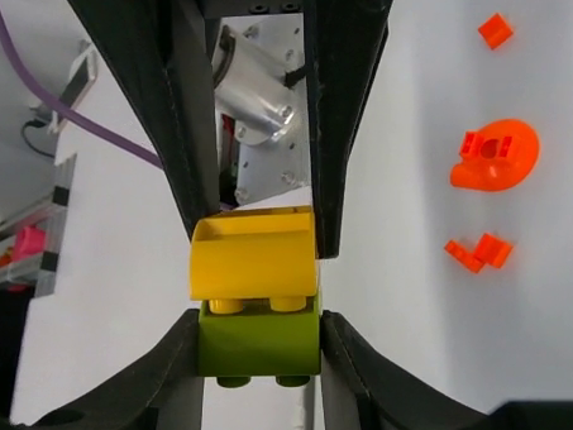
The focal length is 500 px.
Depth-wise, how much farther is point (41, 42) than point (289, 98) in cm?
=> 50.5 centimeters
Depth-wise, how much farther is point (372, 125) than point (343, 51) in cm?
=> 28.4 centimeters
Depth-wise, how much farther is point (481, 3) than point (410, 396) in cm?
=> 27.3 centimeters
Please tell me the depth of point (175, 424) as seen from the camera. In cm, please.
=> 8.9 centimeters
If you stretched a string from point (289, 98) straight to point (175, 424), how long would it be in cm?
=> 38.9 centimeters
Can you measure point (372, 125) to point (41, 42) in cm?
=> 81.7 centimeters
